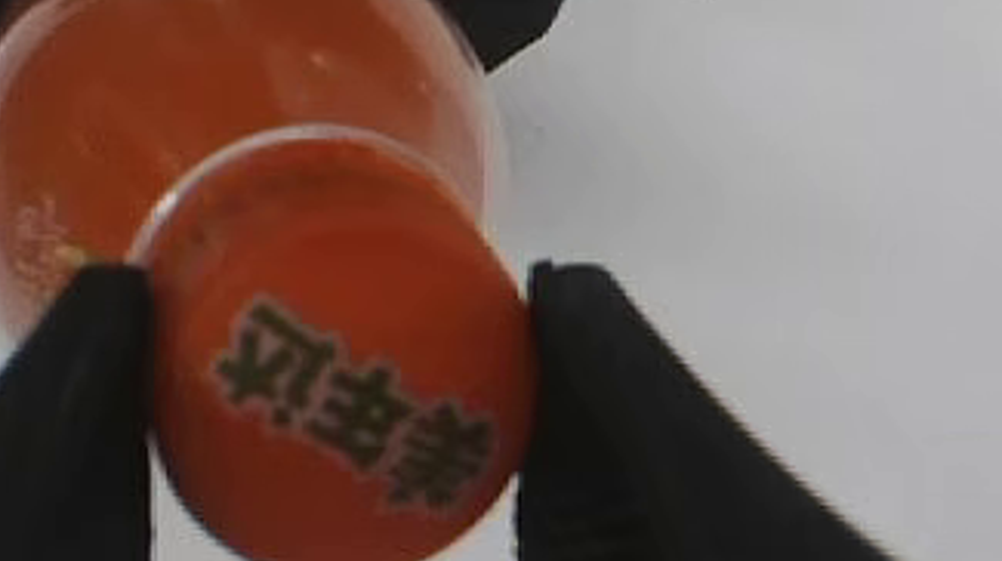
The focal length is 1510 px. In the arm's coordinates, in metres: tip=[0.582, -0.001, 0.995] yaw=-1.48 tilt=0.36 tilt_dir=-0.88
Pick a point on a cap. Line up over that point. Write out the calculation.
Cap: pixel (340, 349)
Spot straight below the gripper: (343, 388)
Error right in the image ≈ -0.005 m
Error up in the image ≈ 0.010 m
Image right, in the arm's axes = (cos(yaw), sin(yaw)) = (cos(-1.48), sin(-1.48)) = (0.091, -0.996)
Image up, in the arm's axes = (-sin(yaw), cos(yaw)) = (0.996, 0.091)
Move = error right * image right + error up * image up = -0.005 * (0.091, -0.996) + 0.010 * (0.996, 0.091) = (0.010, 0.006) m
Goal = tip + move = (0.582, -0.001) + (0.010, 0.006) = (0.592, 0.005) m
Length of the move = sqrt(0.010^2 + 0.006^2) = 0.012 m
Lined up before the move (within 0.02 m)? 0.012 < 0.02, so yes
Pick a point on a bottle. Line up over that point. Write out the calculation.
Bottle: pixel (223, 103)
Spot straight below the gripper: (343, 388)
Error right in the image ≈ -0.003 m
Error up in the image ≈ 0.017 m
Image right, in the arm's axes = (cos(yaw), sin(yaw)) = (cos(-1.48), sin(-1.48)) = (0.091, -0.996)
Image up, in the arm's axes = (-sin(yaw), cos(yaw)) = (0.996, 0.091)
Move = error right * image right + error up * image up = -0.003 * (0.091, -0.996) + 0.017 * (0.996, 0.091) = (0.017, 0.005) m
Goal = tip + move = (0.582, -0.001) + (0.017, 0.005) = (0.599, 0.004) m
Length of the move = sqrt(0.017^2 + 0.005^2) = 0.018 m
Lined up before the move (within 0.02 m)? 0.018 < 0.02, so yes
